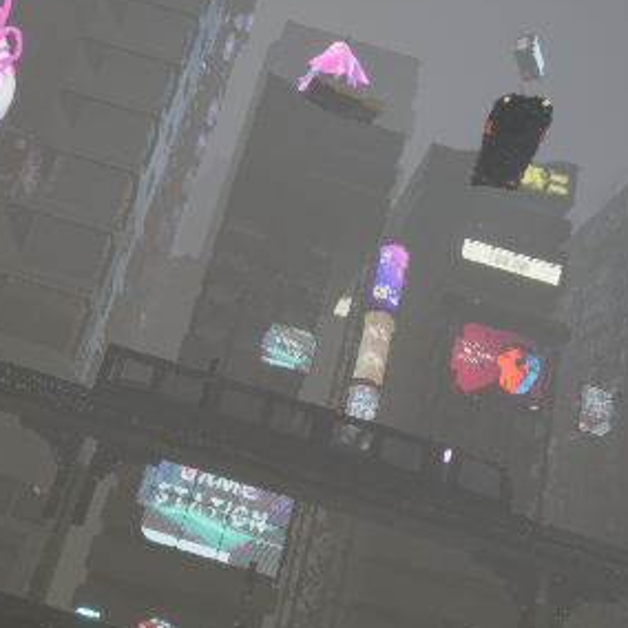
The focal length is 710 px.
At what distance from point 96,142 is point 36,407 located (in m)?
30.5

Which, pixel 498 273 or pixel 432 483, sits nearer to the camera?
pixel 432 483

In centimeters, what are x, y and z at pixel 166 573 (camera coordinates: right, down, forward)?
(-910, 1595, 4157)

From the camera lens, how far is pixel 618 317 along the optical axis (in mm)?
64179

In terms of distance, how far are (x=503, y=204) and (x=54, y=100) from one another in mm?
37777

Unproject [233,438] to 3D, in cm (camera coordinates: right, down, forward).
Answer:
(-428, 646, 3573)

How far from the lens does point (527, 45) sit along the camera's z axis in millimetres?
65540

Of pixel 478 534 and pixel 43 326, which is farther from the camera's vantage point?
pixel 43 326

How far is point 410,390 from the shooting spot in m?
54.2

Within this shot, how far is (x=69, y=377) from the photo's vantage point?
49510 mm

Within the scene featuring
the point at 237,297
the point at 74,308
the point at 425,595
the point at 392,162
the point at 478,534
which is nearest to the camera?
the point at 478,534

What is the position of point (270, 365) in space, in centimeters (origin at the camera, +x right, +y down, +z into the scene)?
(-328, 374, 4971)

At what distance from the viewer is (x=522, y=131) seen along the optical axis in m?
24.0

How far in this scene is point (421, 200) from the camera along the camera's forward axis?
5734 centimetres

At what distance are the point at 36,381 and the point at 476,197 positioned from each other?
124 ft

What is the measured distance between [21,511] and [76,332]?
1462 centimetres

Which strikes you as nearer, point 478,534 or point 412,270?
point 478,534

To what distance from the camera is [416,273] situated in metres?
59.9

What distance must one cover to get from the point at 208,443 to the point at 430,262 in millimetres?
28455

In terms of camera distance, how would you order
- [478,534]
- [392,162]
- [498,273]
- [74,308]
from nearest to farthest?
[478,534] → [74,308] → [498,273] → [392,162]

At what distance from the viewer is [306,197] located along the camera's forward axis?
180 ft

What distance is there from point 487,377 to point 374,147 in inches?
811

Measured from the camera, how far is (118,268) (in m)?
60.5
